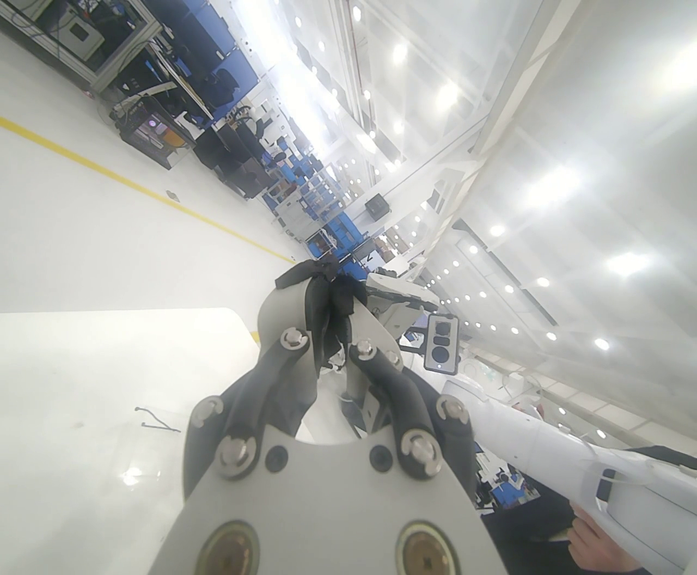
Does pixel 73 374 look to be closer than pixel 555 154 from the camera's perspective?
Yes

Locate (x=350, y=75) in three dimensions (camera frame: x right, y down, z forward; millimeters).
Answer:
(537, -7161, 8284)

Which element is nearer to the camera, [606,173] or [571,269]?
[606,173]

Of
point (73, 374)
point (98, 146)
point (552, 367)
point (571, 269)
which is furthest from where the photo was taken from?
point (552, 367)

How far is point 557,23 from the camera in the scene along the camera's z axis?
3969 millimetres

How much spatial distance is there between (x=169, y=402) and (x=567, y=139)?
26.188ft

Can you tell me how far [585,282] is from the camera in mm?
6944

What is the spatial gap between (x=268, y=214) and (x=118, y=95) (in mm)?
2973

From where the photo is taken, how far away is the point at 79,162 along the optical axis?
1.57 meters

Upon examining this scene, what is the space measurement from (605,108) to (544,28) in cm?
186.8

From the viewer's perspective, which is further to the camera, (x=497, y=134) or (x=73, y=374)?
(x=497, y=134)

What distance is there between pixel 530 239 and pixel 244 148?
8.52 metres

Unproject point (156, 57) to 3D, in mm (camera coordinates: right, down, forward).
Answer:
(-1656, -2111, 2247)

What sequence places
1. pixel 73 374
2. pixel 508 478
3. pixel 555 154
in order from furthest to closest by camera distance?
pixel 555 154 → pixel 508 478 → pixel 73 374

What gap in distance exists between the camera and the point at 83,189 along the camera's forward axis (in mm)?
1458

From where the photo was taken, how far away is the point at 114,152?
6.491 feet

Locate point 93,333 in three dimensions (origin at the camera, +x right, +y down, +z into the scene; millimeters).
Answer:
(-407, 80, 409)

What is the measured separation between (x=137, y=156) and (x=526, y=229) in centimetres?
945.0

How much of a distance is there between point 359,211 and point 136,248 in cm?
655.8

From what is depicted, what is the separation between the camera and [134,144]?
2279 millimetres

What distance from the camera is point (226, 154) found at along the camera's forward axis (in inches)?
155.25

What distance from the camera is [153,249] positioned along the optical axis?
5.427ft

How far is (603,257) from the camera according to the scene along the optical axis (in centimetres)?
609.7
